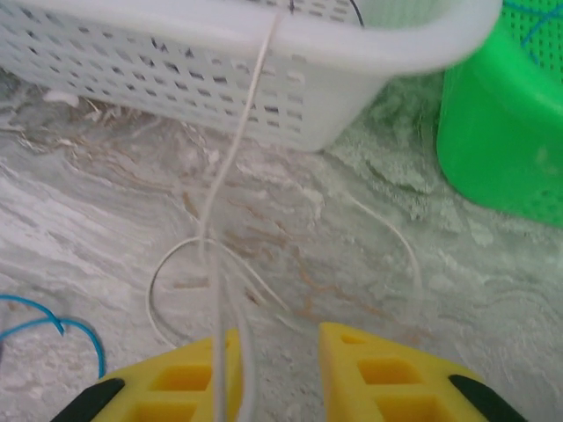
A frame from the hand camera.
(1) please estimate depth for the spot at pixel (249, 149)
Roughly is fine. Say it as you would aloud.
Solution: Twenty centimetres.
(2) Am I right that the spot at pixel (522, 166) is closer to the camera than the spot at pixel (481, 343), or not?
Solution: Yes.
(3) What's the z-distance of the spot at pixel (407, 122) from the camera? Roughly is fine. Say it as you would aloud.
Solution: Twenty-one centimetres.
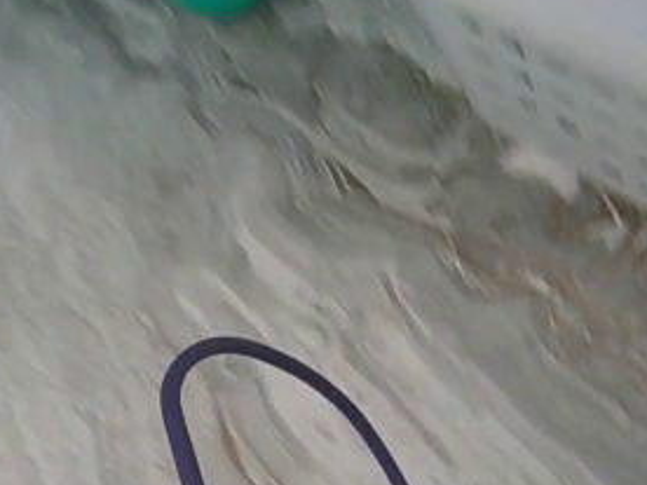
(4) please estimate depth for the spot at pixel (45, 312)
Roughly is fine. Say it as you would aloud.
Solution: Twenty-five centimetres.
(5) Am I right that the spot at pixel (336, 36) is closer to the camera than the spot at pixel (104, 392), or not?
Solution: No.
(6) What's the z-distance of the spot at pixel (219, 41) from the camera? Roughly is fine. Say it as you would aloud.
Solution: Thirty centimetres.
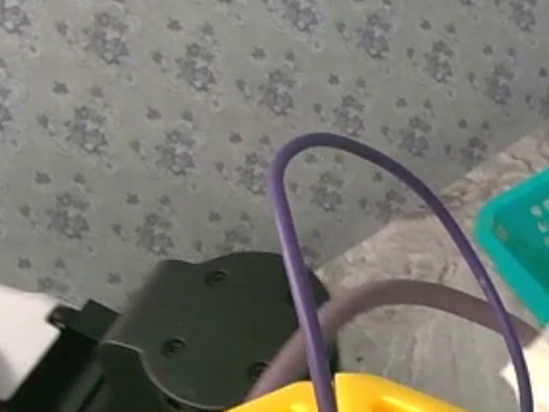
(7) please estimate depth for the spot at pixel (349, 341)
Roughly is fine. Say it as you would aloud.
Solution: Sixty-seven centimetres.
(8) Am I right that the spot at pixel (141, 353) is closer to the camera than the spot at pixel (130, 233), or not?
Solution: Yes.
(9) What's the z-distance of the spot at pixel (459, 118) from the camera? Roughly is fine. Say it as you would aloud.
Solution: Eighty-three centimetres.
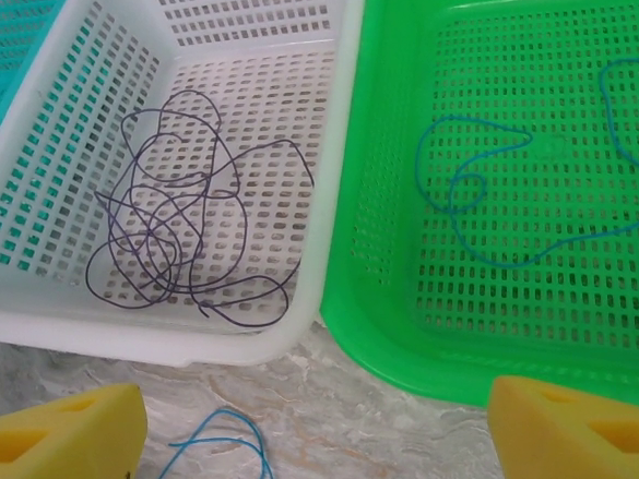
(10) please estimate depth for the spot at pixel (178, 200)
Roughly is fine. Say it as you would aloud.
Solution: Thirty-seven centimetres.
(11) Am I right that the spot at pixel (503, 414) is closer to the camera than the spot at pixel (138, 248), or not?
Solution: Yes.
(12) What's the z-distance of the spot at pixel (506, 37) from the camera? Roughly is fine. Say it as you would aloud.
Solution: Thirty-six centimetres.
